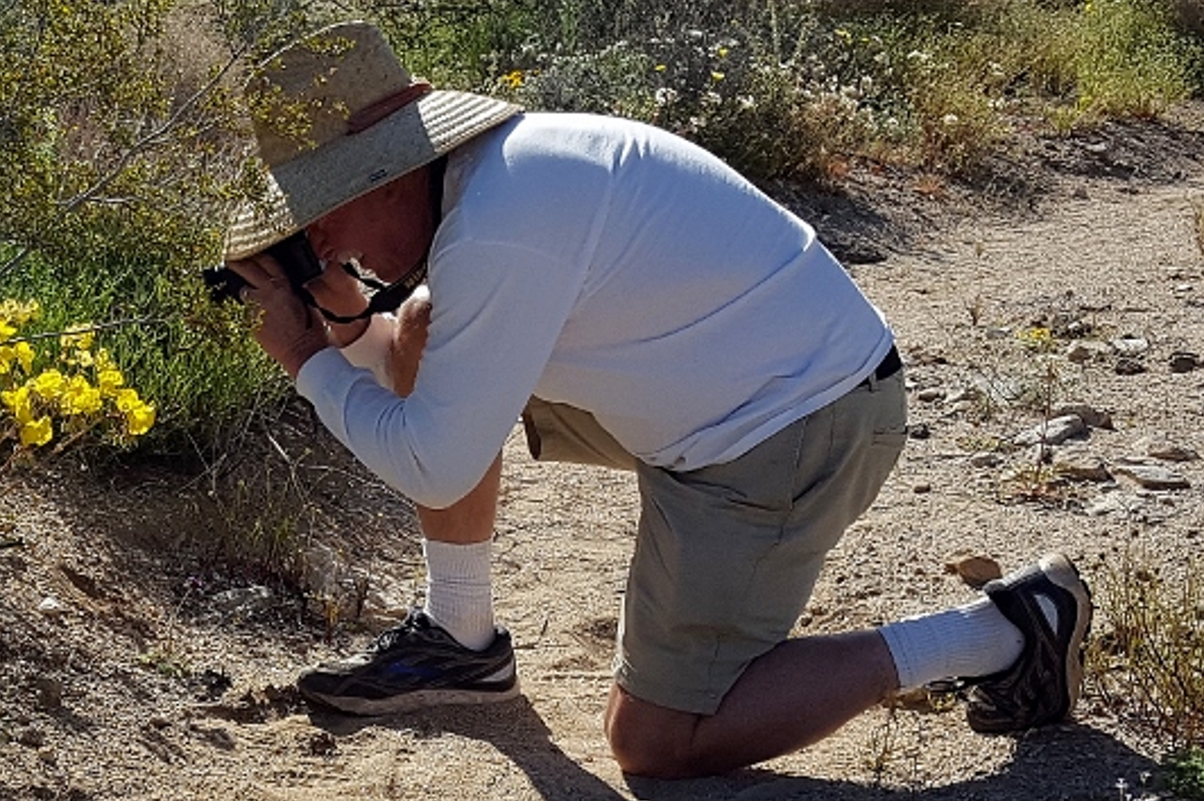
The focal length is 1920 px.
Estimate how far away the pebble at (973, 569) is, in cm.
419.1
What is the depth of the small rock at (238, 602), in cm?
399.0
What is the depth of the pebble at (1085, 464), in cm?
480.1
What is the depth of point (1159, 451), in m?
4.871
